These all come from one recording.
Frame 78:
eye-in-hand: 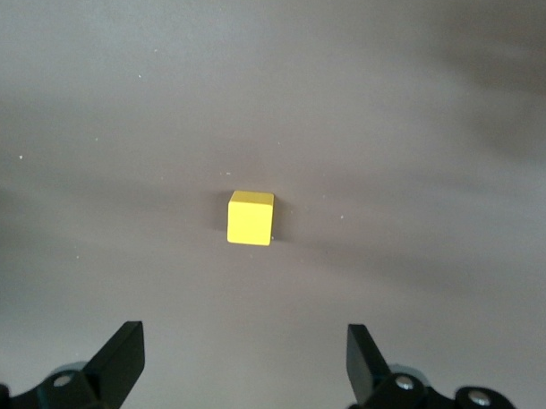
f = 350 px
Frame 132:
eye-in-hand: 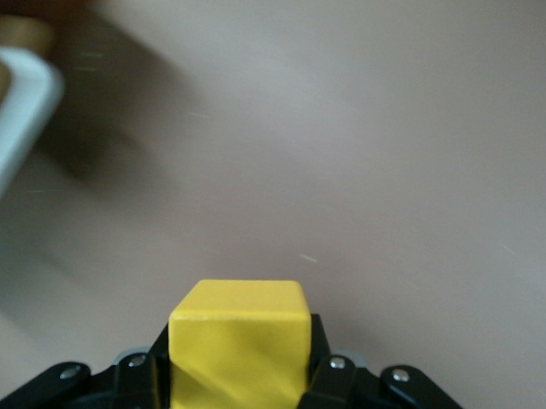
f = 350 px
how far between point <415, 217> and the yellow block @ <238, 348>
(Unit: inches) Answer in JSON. {"result_in": 11.0}
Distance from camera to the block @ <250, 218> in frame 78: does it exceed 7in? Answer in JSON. {"result": true}
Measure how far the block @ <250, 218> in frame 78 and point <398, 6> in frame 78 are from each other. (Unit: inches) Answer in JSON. {"result_in": 10.9}
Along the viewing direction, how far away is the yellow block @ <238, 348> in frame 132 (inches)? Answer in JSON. {"result_in": 4.6}
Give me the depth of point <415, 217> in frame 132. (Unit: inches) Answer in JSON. {"result_in": 13.7}
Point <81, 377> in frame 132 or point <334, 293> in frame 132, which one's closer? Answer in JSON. {"result": "point <81, 377> in frame 132"}
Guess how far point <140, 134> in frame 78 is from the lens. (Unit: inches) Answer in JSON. {"result_in": 16.5}
